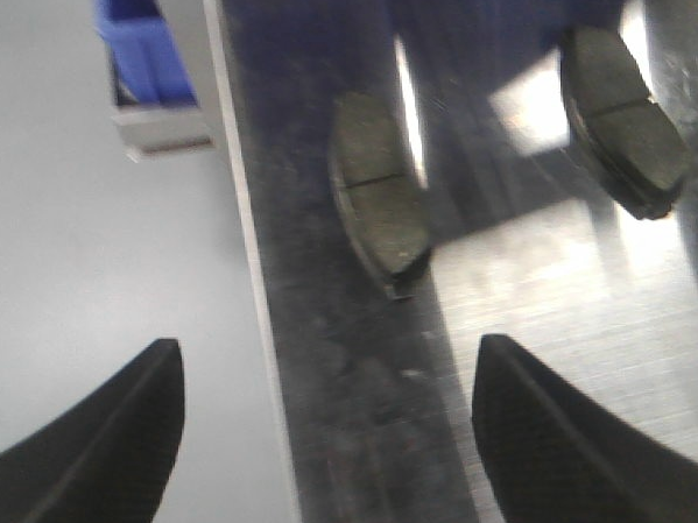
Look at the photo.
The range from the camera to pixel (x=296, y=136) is 0.295 meters.
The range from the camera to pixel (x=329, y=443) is 0.240 meters.
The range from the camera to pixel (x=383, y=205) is 0.268 meters.
